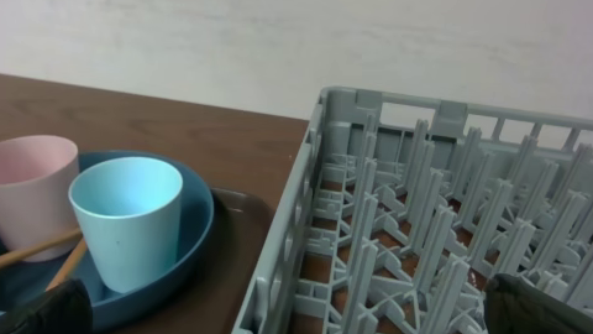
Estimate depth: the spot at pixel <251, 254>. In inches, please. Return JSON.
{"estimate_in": 14.0}
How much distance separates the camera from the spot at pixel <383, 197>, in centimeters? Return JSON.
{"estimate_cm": 42.4}
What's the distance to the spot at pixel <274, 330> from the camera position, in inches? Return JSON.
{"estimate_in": 8.9}
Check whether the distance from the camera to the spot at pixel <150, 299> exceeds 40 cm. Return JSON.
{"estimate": false}
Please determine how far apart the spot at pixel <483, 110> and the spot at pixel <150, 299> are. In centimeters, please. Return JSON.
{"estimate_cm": 38.4}
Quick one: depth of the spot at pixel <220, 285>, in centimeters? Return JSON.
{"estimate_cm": 32.0}
